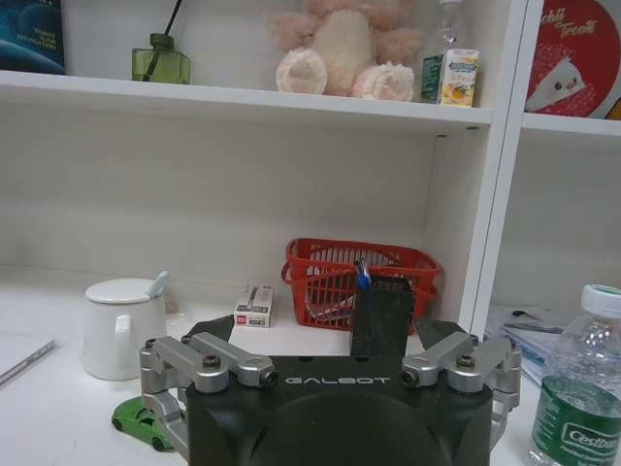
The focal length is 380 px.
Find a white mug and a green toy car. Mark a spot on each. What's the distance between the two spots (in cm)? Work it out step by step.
White mug: pixel (123, 316), depth: about 40.8 cm
Green toy car: pixel (132, 419), depth: about 33.8 cm
Difference in the image plane: about 8.9 cm
Depth difference = 40.8 - 33.8 = 7.0 cm
Straight-line distance = sqrt(difference in the image plane^2 + depth difference^2) = sqrt(8.9^2 + 7.0^2) = 11.3 cm
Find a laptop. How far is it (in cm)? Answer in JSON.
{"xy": [20, 349], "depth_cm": 44.8}
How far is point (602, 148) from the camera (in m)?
0.60
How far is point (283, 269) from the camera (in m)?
0.66
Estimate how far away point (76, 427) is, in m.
0.35
